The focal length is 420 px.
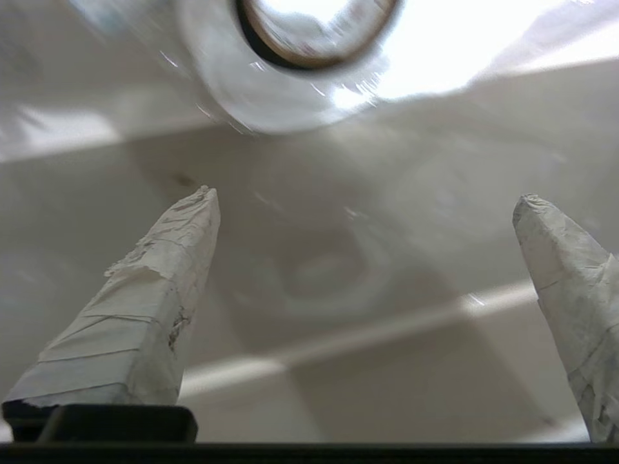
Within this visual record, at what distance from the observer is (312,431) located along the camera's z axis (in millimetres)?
160

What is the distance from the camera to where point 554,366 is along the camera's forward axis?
0.169m

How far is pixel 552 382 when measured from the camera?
0.165m

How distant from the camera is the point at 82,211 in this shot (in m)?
0.223

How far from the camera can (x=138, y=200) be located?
227mm

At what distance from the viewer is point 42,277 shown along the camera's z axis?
0.202 m

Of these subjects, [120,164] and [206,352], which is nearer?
[206,352]

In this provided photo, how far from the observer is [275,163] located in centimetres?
24.0

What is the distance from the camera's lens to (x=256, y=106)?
214 millimetres

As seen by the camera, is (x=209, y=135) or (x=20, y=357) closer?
(x=20, y=357)

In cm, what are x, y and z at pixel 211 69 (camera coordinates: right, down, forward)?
(-4.4, -7.3, 18.9)

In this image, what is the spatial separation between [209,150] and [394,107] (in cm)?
11.8

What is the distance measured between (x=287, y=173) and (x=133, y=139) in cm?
9.2

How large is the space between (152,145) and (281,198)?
0.083 meters

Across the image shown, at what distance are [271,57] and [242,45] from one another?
0.073ft

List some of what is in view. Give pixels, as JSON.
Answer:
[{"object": "dark ring", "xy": [307, 39]}]

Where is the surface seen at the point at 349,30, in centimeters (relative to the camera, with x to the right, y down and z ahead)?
(1.6, -8.0, 16.4)
